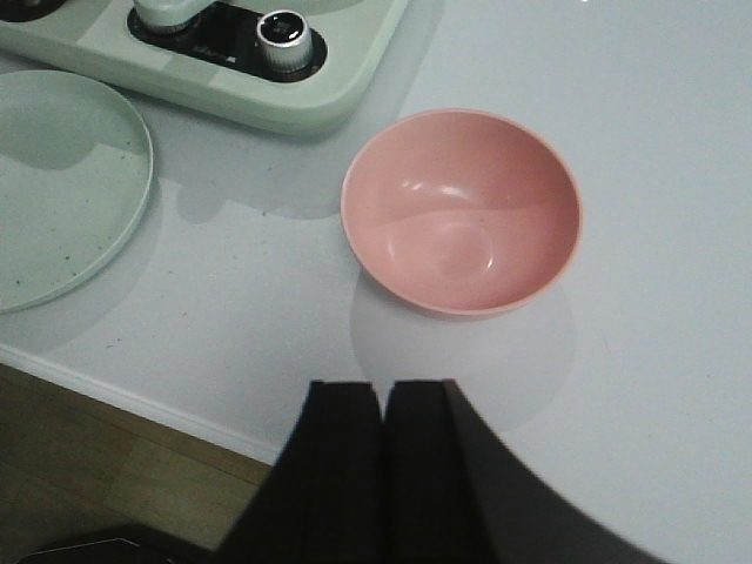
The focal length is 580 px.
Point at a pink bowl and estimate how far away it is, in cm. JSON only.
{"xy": [463, 212], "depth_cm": 37.0}
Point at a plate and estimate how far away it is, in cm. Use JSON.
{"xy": [76, 153], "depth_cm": 39.9}
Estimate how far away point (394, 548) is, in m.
0.072
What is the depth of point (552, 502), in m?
0.075
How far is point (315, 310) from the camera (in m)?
0.358
